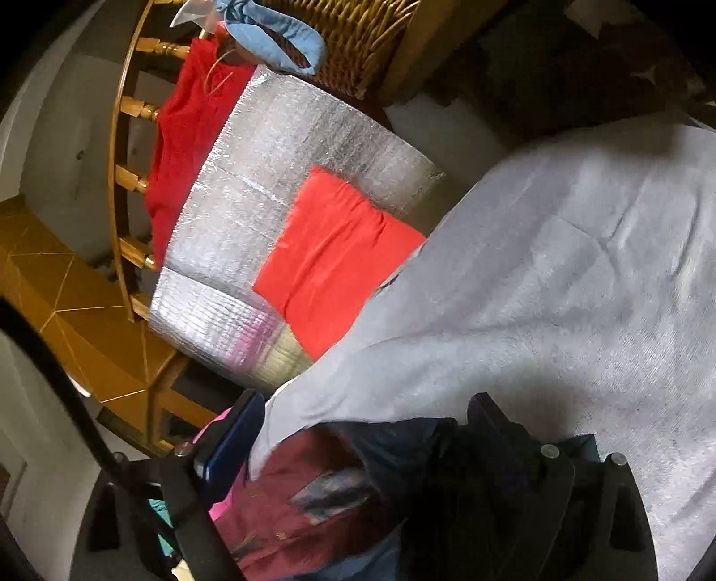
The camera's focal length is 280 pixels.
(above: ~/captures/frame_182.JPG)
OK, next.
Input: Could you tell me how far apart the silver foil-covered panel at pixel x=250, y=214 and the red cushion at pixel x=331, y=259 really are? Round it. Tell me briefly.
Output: 0.30 m
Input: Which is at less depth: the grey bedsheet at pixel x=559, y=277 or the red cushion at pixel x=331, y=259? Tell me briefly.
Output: Closer: the grey bedsheet
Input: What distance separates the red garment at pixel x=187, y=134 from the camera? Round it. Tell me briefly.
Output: Close to 0.56 m.
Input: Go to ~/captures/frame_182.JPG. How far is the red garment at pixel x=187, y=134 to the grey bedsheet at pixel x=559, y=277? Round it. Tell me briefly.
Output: About 0.93 m apart.
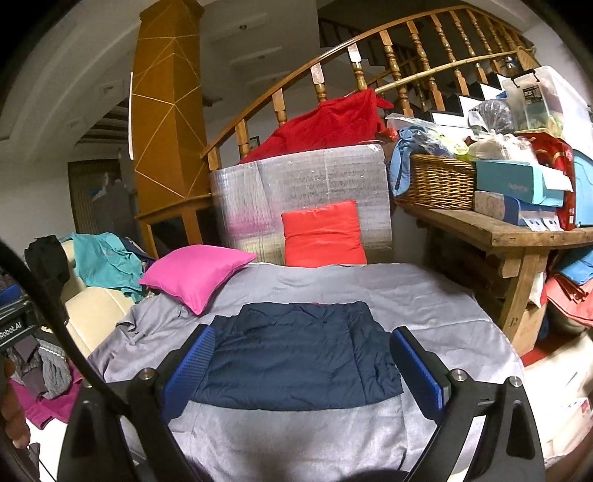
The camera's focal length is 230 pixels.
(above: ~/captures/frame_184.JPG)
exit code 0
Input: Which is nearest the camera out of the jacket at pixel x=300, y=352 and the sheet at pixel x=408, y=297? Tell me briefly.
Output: The nearer one is the jacket.
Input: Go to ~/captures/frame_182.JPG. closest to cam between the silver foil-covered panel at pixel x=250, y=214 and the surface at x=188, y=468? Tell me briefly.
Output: The surface at x=188, y=468, it seems.
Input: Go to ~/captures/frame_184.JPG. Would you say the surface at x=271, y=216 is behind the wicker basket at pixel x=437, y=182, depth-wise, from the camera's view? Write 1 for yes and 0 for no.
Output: 1
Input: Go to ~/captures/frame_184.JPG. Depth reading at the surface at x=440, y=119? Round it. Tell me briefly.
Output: Roughly 0.98 m from the viewpoint.
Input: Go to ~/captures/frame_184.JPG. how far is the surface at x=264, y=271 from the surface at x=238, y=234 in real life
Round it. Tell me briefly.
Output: Around 0.47 m, point to point.
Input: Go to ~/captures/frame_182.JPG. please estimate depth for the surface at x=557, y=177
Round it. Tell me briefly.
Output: I'd estimate 0.22 m.
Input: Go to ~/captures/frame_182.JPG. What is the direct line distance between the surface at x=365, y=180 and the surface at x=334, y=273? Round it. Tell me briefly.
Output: That's roughly 0.28 m.
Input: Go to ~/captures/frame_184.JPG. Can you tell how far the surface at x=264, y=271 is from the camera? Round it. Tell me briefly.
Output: The depth is 0.99 m.
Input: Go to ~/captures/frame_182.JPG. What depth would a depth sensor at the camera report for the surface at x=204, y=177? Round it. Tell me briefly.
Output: I'd say 0.63 m.
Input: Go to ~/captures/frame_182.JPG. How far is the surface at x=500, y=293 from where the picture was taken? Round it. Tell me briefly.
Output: Roughly 0.23 m.
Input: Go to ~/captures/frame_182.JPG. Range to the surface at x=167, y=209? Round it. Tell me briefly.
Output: That's 0.66 m.
